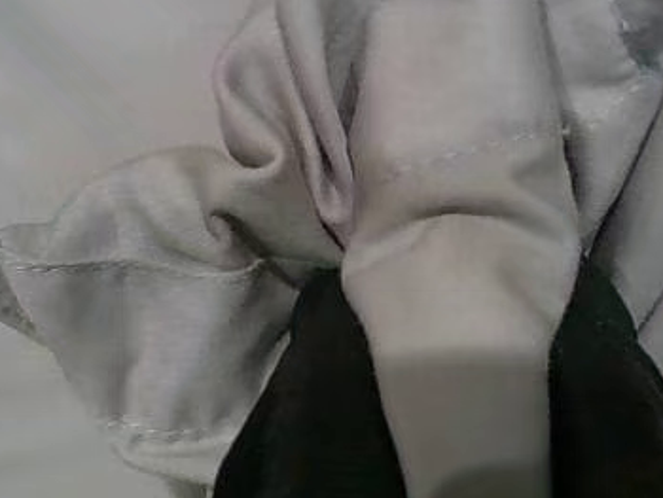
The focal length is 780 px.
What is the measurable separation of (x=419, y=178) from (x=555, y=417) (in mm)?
27

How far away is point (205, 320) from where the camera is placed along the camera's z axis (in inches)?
3.53

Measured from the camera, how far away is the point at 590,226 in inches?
3.50

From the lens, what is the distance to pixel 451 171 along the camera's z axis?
0.074 m

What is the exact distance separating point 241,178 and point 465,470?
4.2 cm

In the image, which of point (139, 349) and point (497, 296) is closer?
point (497, 296)

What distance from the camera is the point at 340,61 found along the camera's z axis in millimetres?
86

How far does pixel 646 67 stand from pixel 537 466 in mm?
53

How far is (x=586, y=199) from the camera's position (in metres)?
0.088

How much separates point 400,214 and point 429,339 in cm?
1.5

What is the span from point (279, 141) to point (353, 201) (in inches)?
0.46

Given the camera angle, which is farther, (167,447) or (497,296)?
(167,447)

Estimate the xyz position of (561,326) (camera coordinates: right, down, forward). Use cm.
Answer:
(2.1, 0.7, 6.8)

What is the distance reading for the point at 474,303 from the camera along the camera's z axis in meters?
0.066

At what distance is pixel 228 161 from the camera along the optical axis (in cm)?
9.1

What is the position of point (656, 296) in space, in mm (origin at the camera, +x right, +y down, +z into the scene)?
(41, 6, 93)

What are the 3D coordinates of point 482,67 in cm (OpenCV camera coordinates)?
(1.6, -1.9, 7.9)

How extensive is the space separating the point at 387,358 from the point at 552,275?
1.8cm

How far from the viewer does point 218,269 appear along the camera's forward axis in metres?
0.089

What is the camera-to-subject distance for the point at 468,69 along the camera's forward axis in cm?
7.9
